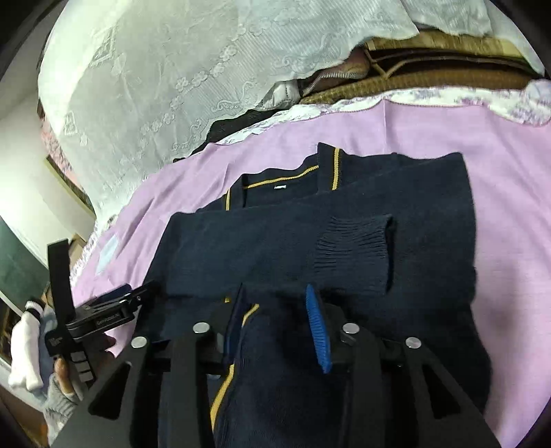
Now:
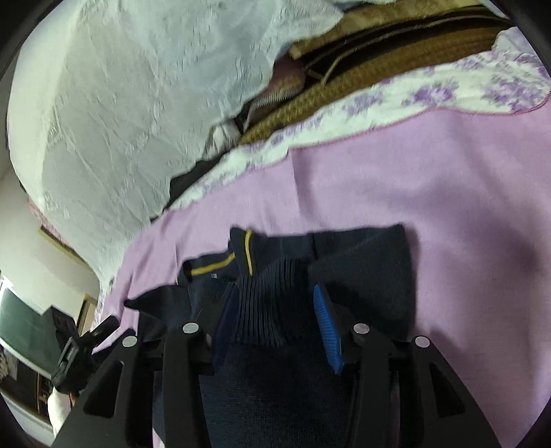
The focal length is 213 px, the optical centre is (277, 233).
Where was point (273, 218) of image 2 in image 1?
[357, 145]
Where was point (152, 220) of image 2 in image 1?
[176, 160]
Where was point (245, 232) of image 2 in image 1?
[333, 147]
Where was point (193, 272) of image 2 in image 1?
[251, 186]
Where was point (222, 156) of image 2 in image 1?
[277, 111]
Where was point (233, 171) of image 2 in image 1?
[304, 115]
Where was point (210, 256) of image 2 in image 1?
[279, 171]
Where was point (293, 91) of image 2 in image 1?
[358, 75]
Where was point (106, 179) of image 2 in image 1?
[143, 109]
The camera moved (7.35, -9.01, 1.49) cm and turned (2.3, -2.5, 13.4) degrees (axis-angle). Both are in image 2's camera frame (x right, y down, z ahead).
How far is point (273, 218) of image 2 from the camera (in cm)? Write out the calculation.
In image 1: (357, 145)
Lens distortion: too large to triangulate
Depth by eye ≈ 18.2 cm
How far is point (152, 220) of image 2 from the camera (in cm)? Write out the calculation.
In image 1: (176, 160)
Lens distortion: too large to triangulate
Depth by eye ≈ 64.7 cm
